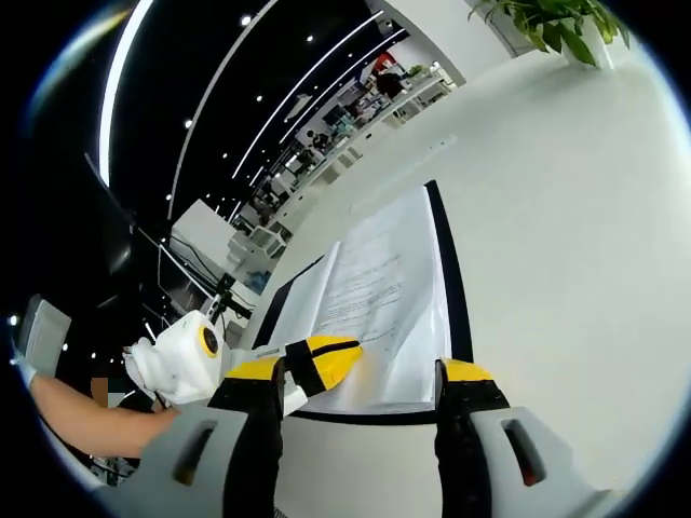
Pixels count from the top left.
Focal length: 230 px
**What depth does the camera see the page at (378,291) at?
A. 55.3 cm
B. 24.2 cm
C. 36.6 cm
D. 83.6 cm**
B. 24.2 cm

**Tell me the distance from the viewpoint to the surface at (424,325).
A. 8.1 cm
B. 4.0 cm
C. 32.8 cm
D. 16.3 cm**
D. 16.3 cm

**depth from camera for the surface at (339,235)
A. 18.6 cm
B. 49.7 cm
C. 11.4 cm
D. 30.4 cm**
B. 49.7 cm

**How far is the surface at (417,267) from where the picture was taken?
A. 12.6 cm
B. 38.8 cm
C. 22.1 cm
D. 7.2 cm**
C. 22.1 cm

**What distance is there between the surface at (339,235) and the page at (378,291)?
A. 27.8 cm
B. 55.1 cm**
A. 27.8 cm

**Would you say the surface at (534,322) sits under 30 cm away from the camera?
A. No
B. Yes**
B. Yes

